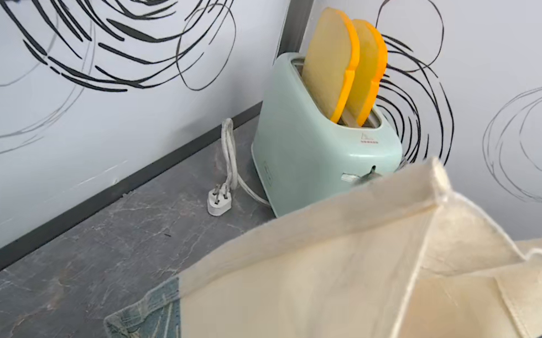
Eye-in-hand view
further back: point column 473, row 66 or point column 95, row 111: point column 473, row 66
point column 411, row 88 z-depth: 0.67m
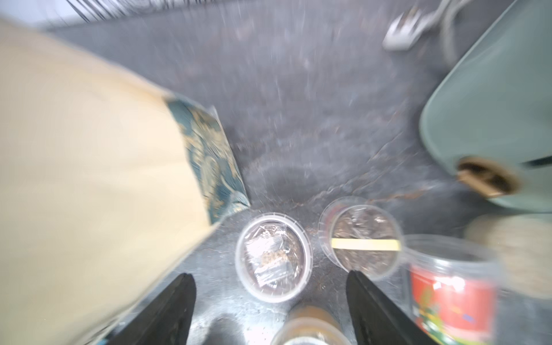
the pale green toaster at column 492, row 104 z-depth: 0.13m
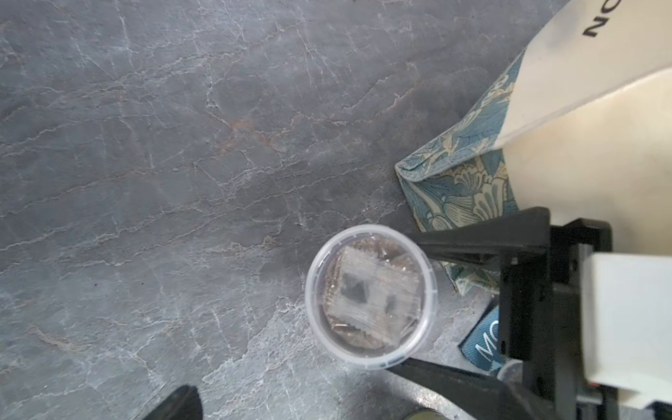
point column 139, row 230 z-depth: 0.21m
